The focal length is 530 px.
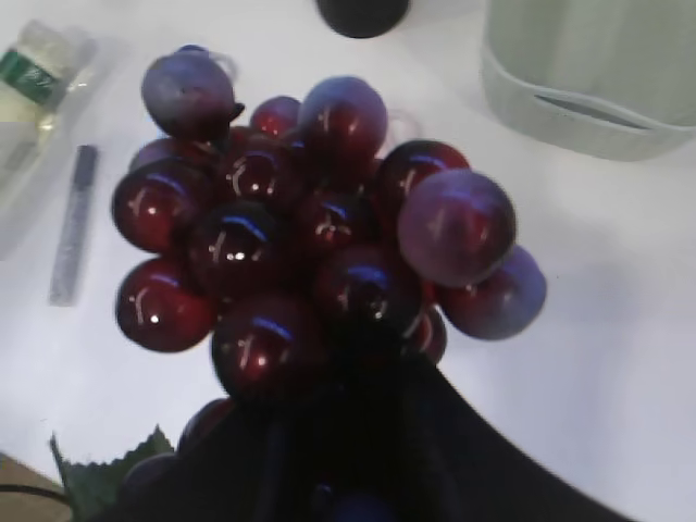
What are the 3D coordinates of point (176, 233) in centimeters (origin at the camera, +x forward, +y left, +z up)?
(10.0, 3.2, 0.1)

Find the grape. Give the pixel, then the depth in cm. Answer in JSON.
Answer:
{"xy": [317, 239], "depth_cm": 9.9}

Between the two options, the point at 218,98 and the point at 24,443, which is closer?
the point at 218,98

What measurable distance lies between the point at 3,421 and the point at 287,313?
1.389 feet

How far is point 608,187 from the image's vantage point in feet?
1.27

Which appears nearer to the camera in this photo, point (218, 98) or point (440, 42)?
point (218, 98)

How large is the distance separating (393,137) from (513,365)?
0.627 feet

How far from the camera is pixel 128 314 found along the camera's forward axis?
100mm

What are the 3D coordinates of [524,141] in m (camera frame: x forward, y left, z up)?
(0.404, -0.131, 0.075)

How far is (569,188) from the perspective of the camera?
392 mm

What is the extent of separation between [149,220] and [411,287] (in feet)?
0.16

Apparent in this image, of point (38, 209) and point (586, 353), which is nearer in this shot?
point (586, 353)

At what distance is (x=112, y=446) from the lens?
1.282 feet

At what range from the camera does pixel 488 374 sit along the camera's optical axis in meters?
0.37

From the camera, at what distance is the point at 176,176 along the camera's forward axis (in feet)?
0.33

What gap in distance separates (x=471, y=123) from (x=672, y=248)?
16.6 centimetres

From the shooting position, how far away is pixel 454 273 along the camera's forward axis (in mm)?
87

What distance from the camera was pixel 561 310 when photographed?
0.37 meters
